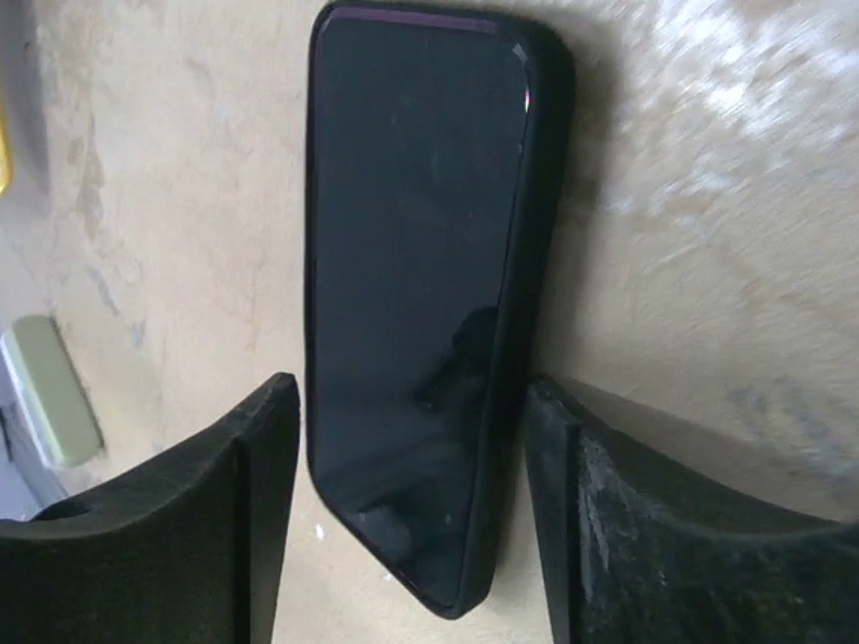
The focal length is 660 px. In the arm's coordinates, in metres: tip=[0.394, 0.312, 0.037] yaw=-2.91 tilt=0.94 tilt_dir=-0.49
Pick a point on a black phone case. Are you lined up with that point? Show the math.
Black phone case: pixel (550, 67)
Spot straight below the gripper: (433, 376)
Gap right in the image ≈ 0.026 m
Gap up in the image ≈ 0.067 m
Image right, in the arm's axes = (cos(yaw), sin(yaw)) = (cos(-2.91), sin(-2.91)) = (-0.973, -0.230)
Image up, in the arm's axes = (-sin(yaw), cos(yaw)) = (0.230, -0.973)
Move = gap right × image right + gap up × image up = 0.026 × (-0.973, -0.230) + 0.067 × (0.230, -0.973) = (-0.010, -0.071) m
Goal = tip + move = (0.394, 0.312) + (-0.010, -0.071) = (0.384, 0.241) m
Distance to move = √((-0.010)² + (-0.071)²) = 0.072 m
Lined up (within 0.02 m)? 0.072 ≥ 0.02, so no
